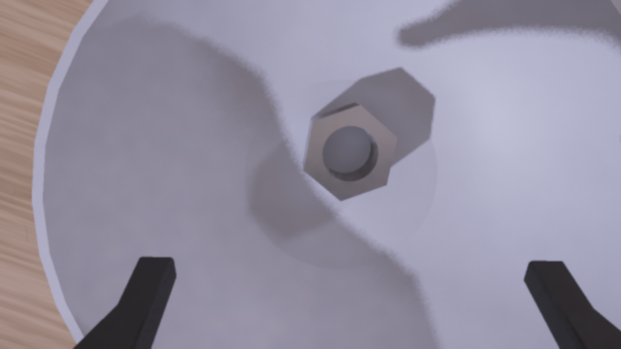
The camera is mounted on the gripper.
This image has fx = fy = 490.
Q: Along the camera's viewing axis, how much farther is the spot at pixel column 505, row 92 than the spot at pixel column 57, row 275? Use a full sentence.
A: The offset in depth of the spot at pixel column 505, row 92 relative to the spot at pixel column 57, row 275 is 3.6 cm.
Q: Report the depth value at the bowl at column 273, row 246. Use a full sentence.
A: The distance between the lens and the bowl at column 273, row 246 is 20.6 cm.
Q: Under 8 cm from the camera, the nut at column 365, row 174?
A: No.
Q: Find the depth of the spot at pixel column 427, row 257. Use a full sentence.
A: In camera coordinates, the spot at pixel column 427, row 257 has a depth of 20.8 cm.
Q: camera to the spot at pixel column 548, row 122 distance pls
Use a full sentence.
A: From where the picture was taken, the spot at pixel column 548, row 122 is about 17.7 cm away.
Q: Find the distance between the spot at pixel column 586, row 264 and the camera. Use a full sentence.
A: Looking through the camera, the spot at pixel column 586, row 264 is about 17.2 cm away.
Q: Is the spot at pixel column 223, row 12 more distant from the camera than 12 cm?
A: Yes.
